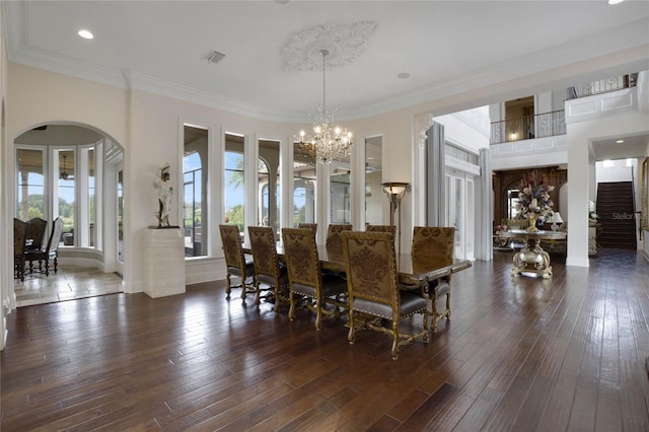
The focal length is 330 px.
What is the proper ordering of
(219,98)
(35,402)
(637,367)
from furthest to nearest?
(219,98) → (637,367) → (35,402)

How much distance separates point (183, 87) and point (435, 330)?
208 inches

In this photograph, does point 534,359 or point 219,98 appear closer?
point 534,359

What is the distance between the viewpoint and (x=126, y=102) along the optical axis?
199 inches

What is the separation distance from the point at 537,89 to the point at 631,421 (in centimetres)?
422

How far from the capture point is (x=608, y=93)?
7125mm

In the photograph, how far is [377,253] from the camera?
106 inches

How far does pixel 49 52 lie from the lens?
4.26 metres

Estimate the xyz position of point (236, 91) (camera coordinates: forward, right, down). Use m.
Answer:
(5.75, -1.55, -2.20)

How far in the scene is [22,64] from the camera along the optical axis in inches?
166

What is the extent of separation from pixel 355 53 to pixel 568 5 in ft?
7.56

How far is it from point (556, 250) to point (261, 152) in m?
8.39

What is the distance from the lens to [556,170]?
12383mm

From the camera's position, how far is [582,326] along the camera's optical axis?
346 centimetres

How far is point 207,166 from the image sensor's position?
21.1 feet

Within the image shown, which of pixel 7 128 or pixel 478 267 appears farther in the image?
pixel 478 267

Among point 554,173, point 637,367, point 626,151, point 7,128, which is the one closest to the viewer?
point 637,367

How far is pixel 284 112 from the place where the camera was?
6828mm

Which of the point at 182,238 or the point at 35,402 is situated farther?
the point at 182,238

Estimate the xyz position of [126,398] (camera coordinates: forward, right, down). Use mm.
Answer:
(2160, -1317, 1209)

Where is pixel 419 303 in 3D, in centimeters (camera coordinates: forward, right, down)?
(296, 86, 80)

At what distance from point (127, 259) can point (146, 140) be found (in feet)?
6.14

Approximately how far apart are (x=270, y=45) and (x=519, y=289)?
5.16m
